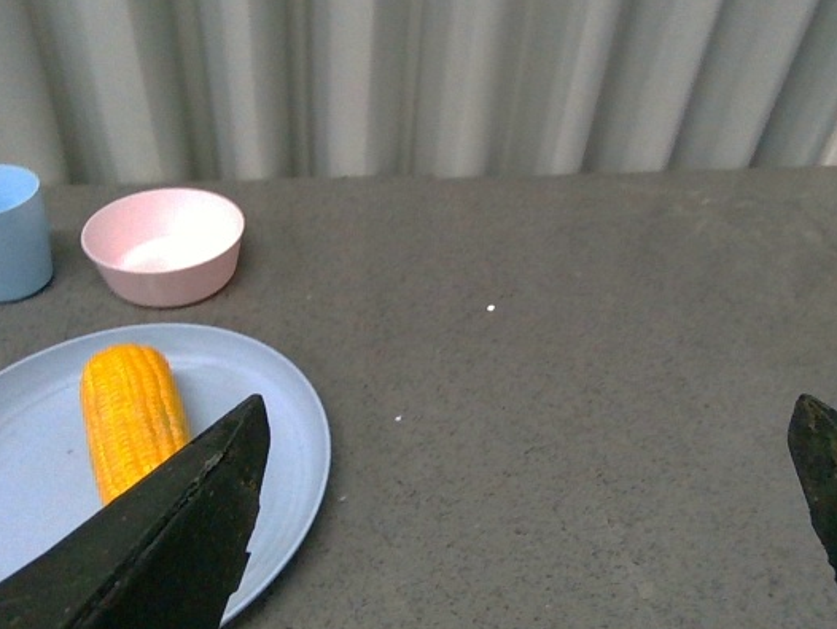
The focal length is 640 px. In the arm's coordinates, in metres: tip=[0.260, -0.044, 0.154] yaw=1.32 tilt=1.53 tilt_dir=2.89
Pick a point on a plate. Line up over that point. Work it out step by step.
Plate: pixel (24, 476)
Where the gripper would land: below the picture
Gap right in the picture ≈ -0.234 m
Gap up in the picture ≈ 0.159 m
Picture right, in the arm's axes = (cos(yaw), sin(yaw)) = (cos(1.32), sin(1.32)) = (0.248, 0.969)
Picture up, in the arm's axes = (-sin(yaw), cos(yaw)) = (-0.969, 0.248)
Move = gap right * picture right + gap up * picture up = -0.234 * (0.248, 0.969) + 0.159 * (-0.969, 0.248) = (-0.212, -0.187) m
Goal = tip + move = (0.260, -0.044) + (-0.212, -0.187) = (0.048, -0.231) m
Distance to move = sqrt((-0.212)^2 + (-0.187)^2) = 0.283 m
Lined up to begin with (within 0.02 m)? 0.283 >= 0.02, so no
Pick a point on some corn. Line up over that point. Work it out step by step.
Corn: pixel (134, 413)
Where the gripper would land: below the picture
Gap right in the picture ≈ -0.172 m
Gap up in the picture ≈ 0.174 m
Picture right, in the arm's axes = (cos(yaw), sin(yaw)) = (cos(1.32), sin(1.32)) = (0.248, 0.969)
Picture up, in the arm's axes = (-sin(yaw), cos(yaw)) = (-0.969, 0.248)
Move = gap right * picture right + gap up * picture up = -0.172 * (0.248, 0.969) + 0.174 * (-0.969, 0.248) = (-0.211, -0.124) m
Goal = tip + move = (0.260, -0.044) + (-0.211, -0.124) = (0.049, -0.168) m
Distance to move = sqrt((-0.211)^2 + (-0.124)^2) = 0.245 m
Lined up to begin with (within 0.02 m)? 0.245 >= 0.02, so no
